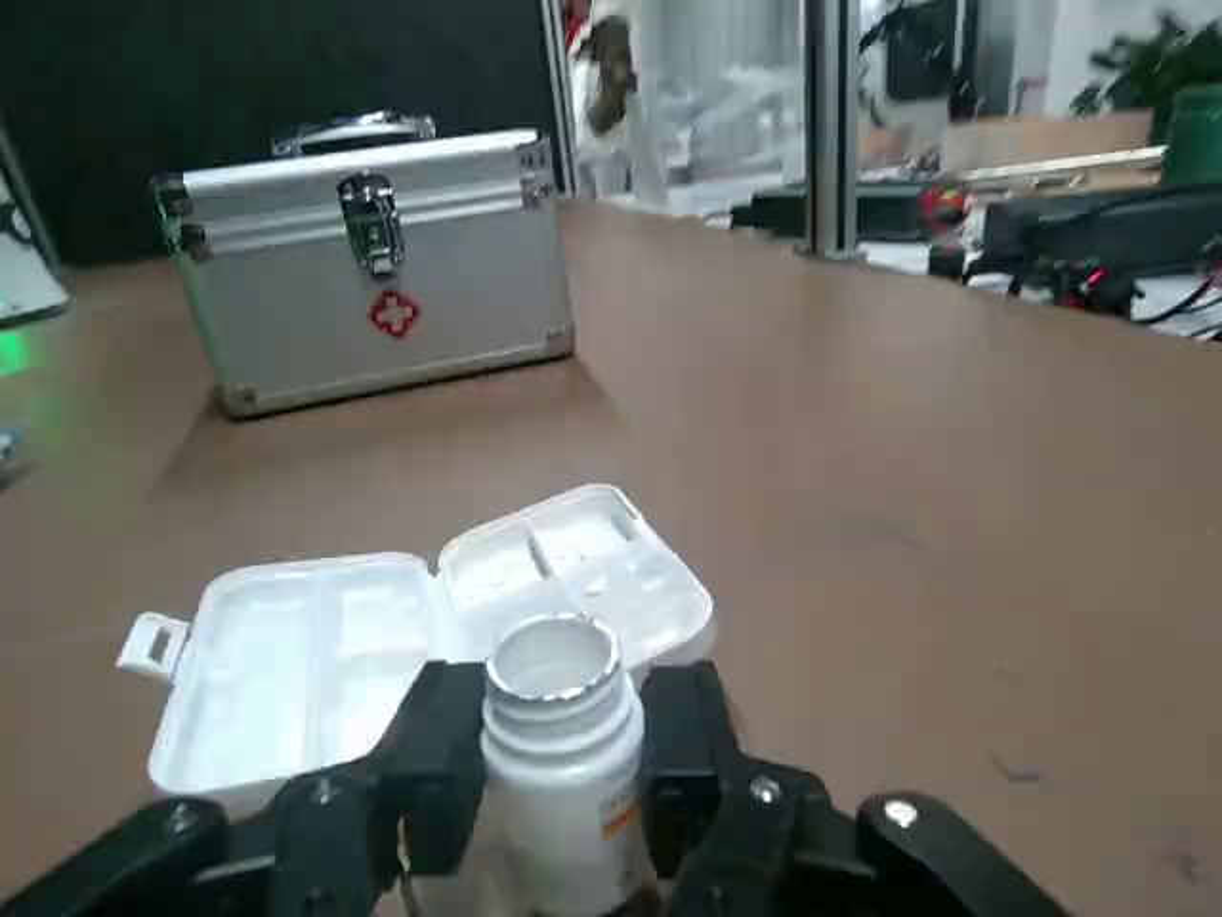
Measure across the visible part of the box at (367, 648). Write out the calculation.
True size ≈ 15.3 cm
Endpoints: (162, 719), (666, 545)
Size in the image = √((666 - 162)² + (719 - 545)²) = 533 px
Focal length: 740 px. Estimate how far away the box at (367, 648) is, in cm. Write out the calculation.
Distance = focal length · true size / size in the image = 740 · 15.3 / 533 = 21.2 cm
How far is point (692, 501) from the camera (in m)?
0.332
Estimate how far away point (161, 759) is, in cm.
18.1
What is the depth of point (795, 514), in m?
0.311
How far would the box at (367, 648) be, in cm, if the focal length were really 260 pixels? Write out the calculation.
Distance = focal length · true size / size in the image = 260 · 15.3 / 533 = 7.5 cm
